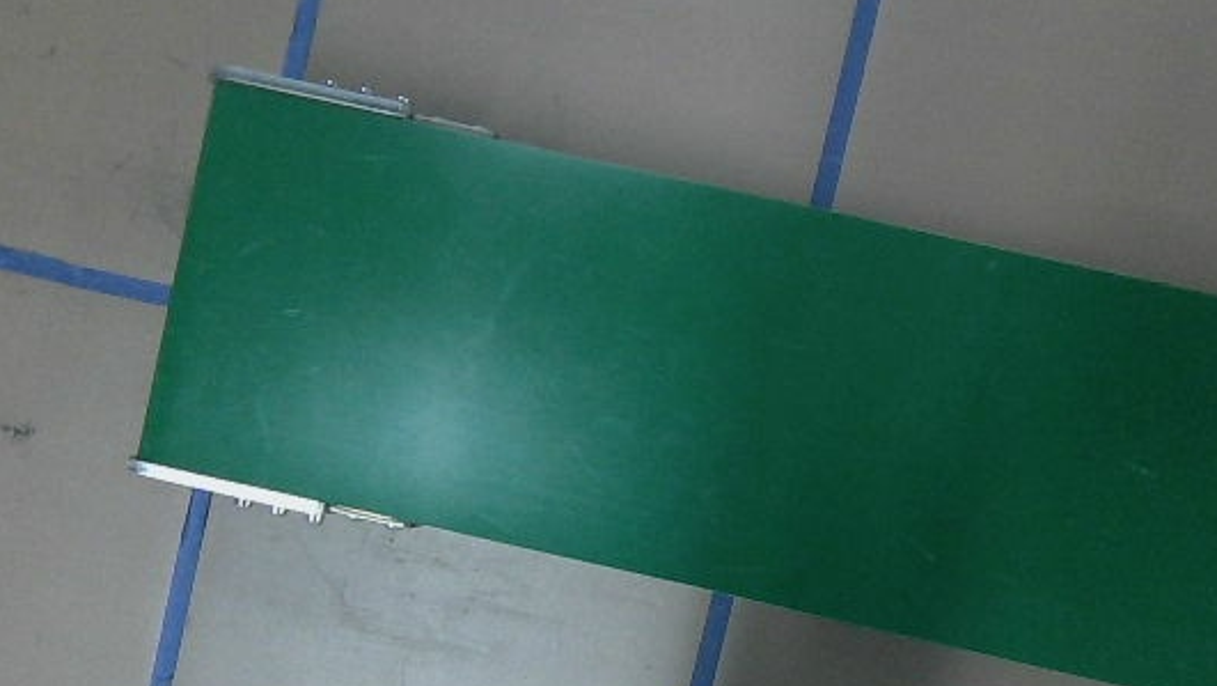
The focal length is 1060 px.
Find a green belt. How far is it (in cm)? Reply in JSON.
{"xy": [803, 437], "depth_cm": 40.0}
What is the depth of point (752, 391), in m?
0.400
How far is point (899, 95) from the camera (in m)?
0.462
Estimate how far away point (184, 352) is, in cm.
41.1
